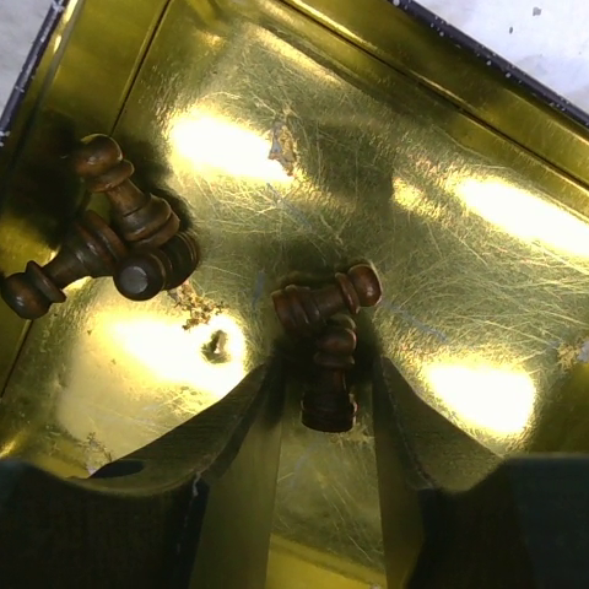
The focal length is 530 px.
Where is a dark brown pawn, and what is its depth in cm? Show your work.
Position in the image: (93, 250)
Opposite edges: (16, 311), (113, 230)
Size in pixels = √((113 − 16)² + (311 − 230)²) = 126 px
Physical size ≈ 2.7 cm
Distance from the camera = focal length × physical size ÷ size in pixels = 530 × 2.7 ÷ 126 = 11.4 cm
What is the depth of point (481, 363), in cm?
15.7
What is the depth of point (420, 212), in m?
0.145
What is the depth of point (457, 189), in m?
0.144
